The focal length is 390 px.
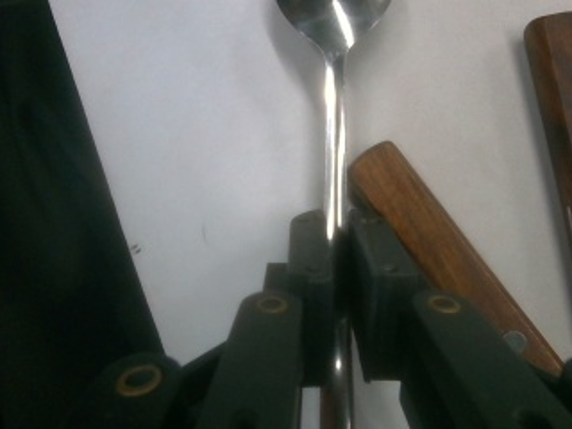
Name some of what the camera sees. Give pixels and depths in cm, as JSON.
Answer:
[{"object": "spoon", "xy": [333, 108], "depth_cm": 9.3}]

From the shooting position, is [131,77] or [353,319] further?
[131,77]

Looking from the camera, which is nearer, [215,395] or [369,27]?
[215,395]

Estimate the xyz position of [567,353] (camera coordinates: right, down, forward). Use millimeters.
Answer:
(77, 38, 103)

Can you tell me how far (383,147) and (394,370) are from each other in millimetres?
58

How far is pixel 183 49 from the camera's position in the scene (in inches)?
5.03

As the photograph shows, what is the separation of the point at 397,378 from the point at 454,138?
7.5 cm

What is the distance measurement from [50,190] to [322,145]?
0.144 meters

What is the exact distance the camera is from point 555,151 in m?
0.108

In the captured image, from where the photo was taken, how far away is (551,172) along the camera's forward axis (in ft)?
0.367

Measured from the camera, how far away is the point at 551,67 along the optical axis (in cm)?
10.8

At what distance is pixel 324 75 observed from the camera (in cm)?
12.2

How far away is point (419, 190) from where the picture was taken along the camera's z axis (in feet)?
0.336

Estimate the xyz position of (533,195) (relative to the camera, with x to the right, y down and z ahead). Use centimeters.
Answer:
(7.3, -0.6, 11.1)

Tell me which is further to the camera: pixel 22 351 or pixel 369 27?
pixel 22 351

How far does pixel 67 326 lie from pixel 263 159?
115 mm

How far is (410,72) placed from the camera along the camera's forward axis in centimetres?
12.0

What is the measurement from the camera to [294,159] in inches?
4.65
